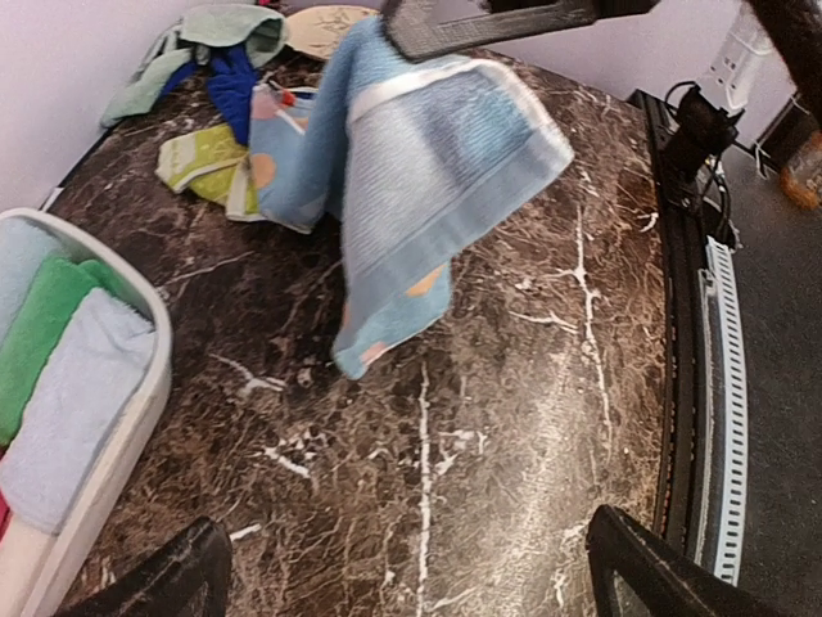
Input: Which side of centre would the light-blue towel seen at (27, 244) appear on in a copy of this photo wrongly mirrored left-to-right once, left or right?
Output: Right.
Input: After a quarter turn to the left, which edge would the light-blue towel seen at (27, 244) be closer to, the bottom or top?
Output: Bottom.
